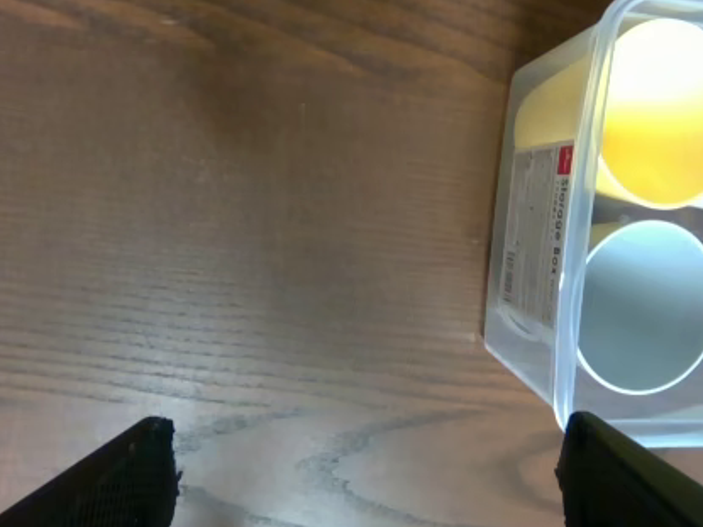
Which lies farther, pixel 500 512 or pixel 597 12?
pixel 500 512

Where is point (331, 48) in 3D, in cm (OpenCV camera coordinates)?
(-1.0, -10.9, 27.9)

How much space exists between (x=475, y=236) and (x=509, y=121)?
6.5 cm

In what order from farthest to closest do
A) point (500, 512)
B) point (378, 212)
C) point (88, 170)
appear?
point (500, 512)
point (378, 212)
point (88, 170)

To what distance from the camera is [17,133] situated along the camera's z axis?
254 mm

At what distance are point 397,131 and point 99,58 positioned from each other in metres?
0.149

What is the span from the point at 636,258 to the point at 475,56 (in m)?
0.134

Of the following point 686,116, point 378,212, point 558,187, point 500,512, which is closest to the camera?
point 558,187

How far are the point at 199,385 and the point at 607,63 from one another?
23.7 centimetres

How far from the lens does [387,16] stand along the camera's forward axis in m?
0.282

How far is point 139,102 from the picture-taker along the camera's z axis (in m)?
0.263

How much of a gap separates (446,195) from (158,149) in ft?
0.495

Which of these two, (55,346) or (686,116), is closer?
(686,116)

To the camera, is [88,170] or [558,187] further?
[88,170]

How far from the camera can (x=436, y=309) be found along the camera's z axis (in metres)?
0.311

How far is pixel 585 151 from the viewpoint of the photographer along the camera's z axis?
0.194 metres

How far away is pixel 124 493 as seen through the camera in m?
0.079

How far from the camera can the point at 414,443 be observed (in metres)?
0.319

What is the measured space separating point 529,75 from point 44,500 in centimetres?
26.8

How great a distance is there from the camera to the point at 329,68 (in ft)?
0.918

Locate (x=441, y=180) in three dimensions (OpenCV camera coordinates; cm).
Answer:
(4.9, -4.5, 30.1)

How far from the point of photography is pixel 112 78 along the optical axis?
0.851 feet

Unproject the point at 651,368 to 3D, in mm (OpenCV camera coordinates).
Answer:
(134, 47, 242)
